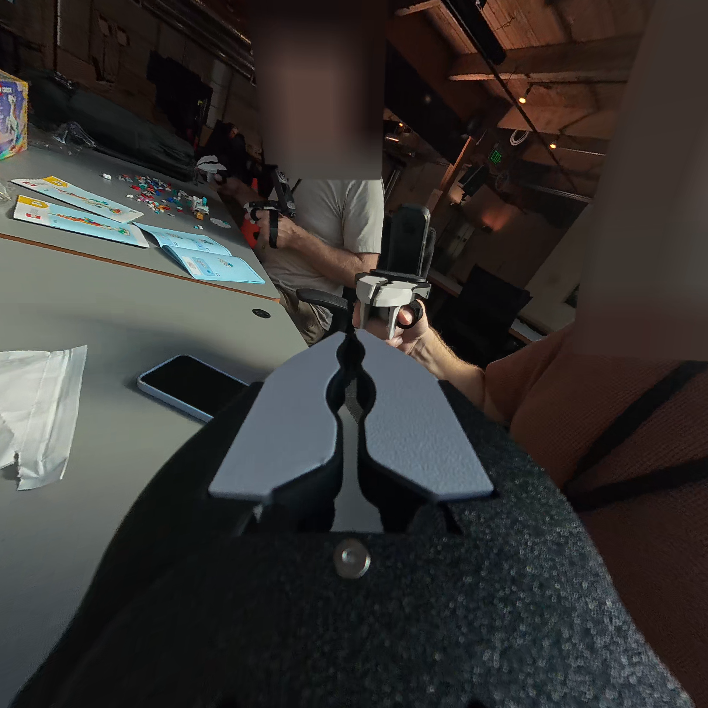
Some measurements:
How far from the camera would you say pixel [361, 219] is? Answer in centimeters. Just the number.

89.6

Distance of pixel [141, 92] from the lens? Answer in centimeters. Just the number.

279.7

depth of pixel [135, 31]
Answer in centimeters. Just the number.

445.3

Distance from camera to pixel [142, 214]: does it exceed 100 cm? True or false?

false

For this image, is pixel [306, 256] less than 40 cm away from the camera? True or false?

false

